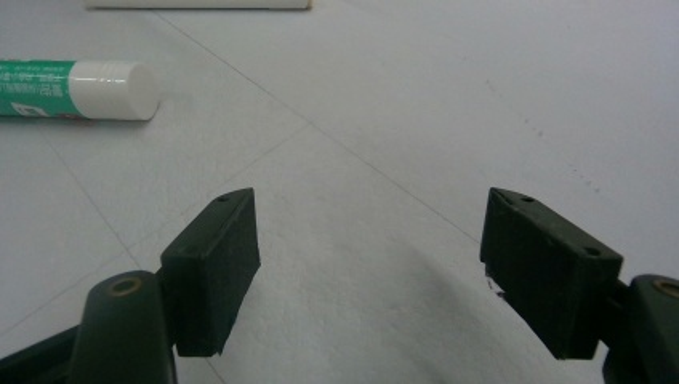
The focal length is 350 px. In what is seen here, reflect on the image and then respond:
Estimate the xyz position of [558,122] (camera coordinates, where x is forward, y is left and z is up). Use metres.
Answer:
(0.167, -0.106, 0.034)

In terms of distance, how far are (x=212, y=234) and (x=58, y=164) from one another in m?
0.12

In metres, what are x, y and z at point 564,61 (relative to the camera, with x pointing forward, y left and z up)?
(0.195, -0.128, 0.074)

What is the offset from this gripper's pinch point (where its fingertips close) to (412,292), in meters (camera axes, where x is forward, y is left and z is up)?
(0.005, -0.016, -0.025)

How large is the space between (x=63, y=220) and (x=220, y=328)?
4.12 inches

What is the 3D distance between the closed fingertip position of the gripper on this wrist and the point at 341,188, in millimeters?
32

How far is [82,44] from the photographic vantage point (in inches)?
7.98

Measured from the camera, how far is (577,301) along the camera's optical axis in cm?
6.5

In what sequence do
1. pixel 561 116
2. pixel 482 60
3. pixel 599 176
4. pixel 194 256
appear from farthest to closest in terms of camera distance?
pixel 482 60, pixel 561 116, pixel 599 176, pixel 194 256

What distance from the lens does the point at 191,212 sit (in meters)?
0.14

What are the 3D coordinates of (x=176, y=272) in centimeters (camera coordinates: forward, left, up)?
(6.4, 3.0, -1.5)

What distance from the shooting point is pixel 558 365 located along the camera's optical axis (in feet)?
0.34

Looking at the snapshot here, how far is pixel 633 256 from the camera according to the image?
0.412ft

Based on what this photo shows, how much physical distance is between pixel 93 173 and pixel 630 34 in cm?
30.4

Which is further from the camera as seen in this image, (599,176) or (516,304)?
(599,176)

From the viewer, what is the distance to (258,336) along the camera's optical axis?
0.11 metres

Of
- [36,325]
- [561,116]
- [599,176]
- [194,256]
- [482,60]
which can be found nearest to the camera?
[194,256]

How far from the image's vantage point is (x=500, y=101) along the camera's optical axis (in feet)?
0.57

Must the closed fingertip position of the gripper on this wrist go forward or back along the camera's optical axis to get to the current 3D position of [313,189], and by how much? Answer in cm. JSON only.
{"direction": "forward", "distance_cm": 2.9}

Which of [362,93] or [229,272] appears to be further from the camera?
[362,93]

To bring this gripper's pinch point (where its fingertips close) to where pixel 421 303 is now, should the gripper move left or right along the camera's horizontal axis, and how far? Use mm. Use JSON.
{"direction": "right", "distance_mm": 19}

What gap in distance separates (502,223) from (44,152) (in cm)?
18.5

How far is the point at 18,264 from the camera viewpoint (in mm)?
122

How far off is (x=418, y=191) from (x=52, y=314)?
0.443ft

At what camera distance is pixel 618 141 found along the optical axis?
0.16 meters

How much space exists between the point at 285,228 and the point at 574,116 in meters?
0.15

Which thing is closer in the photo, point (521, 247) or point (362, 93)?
point (521, 247)
